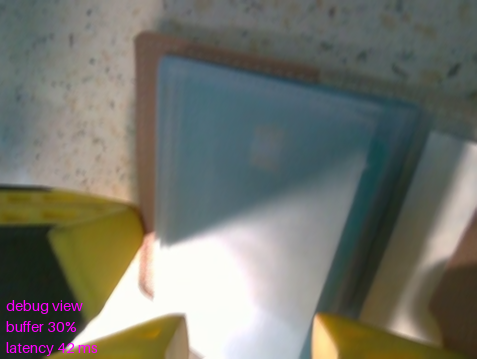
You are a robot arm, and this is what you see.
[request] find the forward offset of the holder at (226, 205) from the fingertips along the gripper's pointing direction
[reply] 2.2 cm.
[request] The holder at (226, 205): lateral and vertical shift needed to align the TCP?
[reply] 0.7 cm to the left; 2.5 cm up.
